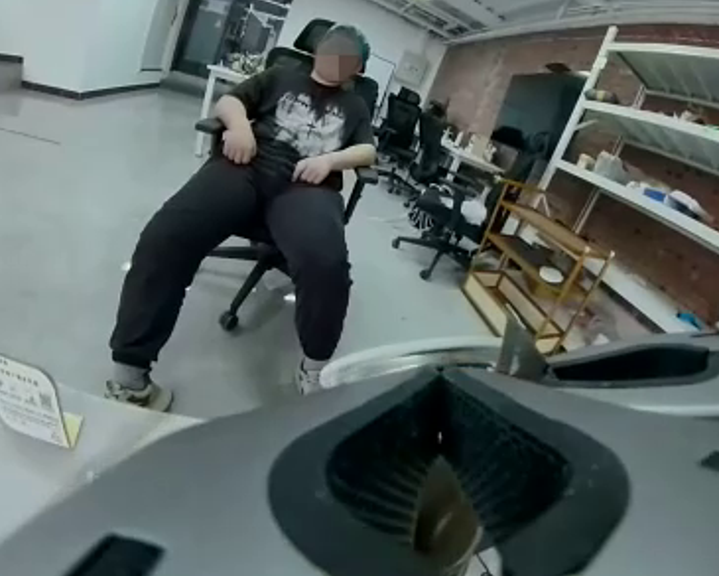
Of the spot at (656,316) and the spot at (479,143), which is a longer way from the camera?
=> spot at (479,143)
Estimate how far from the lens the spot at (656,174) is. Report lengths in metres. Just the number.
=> 1.22
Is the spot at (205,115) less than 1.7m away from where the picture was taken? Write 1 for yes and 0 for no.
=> 0
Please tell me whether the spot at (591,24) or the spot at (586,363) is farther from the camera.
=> spot at (591,24)
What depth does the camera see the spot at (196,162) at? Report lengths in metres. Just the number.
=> 2.27
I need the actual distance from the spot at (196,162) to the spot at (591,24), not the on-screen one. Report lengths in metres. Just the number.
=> 3.79
